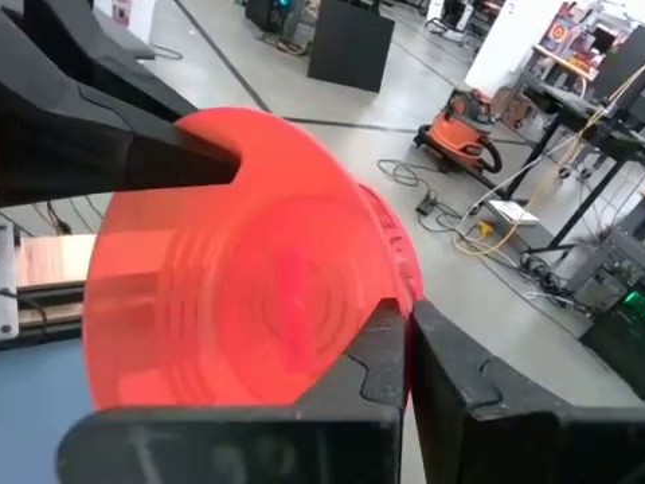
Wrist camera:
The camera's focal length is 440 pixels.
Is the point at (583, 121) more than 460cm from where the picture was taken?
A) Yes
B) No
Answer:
B)
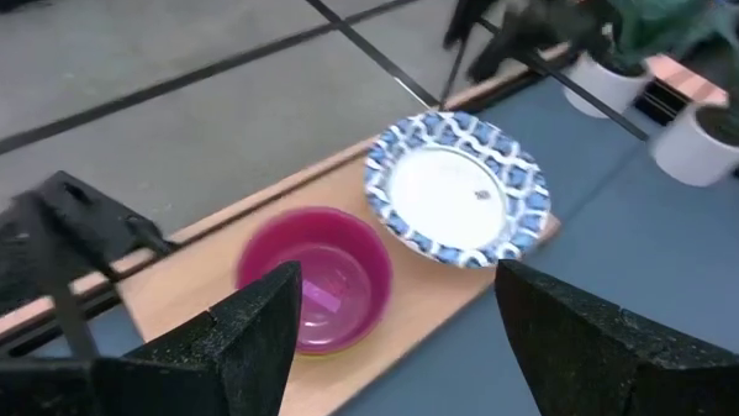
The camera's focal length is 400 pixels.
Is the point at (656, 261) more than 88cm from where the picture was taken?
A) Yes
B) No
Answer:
B)
